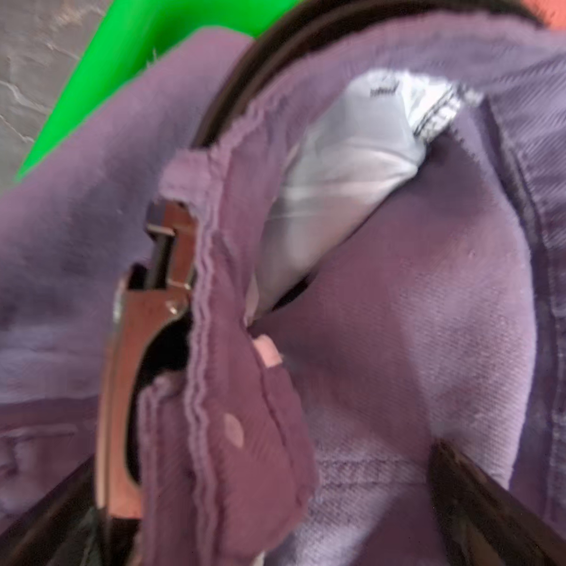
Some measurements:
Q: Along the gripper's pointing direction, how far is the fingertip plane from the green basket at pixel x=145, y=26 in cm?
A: ~11 cm.
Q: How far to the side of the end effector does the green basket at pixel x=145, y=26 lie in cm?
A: 6 cm to the left.
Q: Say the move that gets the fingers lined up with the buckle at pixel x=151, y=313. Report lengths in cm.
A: 3 cm to the left, 5 cm up.
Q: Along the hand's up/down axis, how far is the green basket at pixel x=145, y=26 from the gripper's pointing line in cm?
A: 12 cm up.
